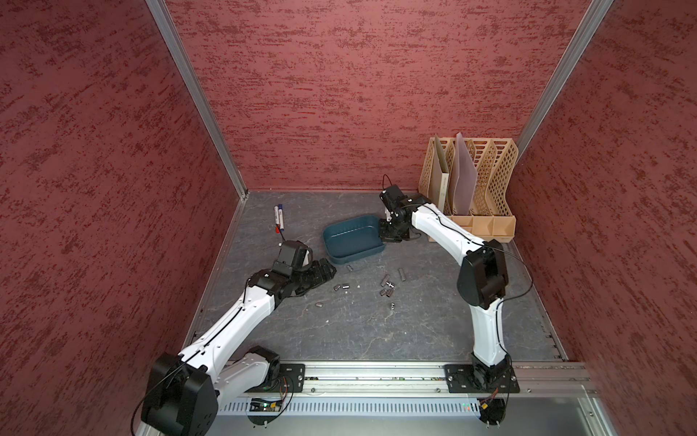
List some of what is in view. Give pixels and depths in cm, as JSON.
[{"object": "grey translucent folder", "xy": [463, 185], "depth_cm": 105.0}]
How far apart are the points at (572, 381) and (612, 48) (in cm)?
92.9
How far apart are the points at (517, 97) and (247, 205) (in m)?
1.16
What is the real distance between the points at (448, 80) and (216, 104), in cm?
81.5
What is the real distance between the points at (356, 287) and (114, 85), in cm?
85.4
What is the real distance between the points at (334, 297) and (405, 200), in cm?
44.1
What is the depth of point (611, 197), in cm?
69.8
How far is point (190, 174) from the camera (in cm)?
88.4
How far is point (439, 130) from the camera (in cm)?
102.1
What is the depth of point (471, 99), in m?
0.93
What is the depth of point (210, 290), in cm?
97.2
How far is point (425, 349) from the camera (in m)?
0.81
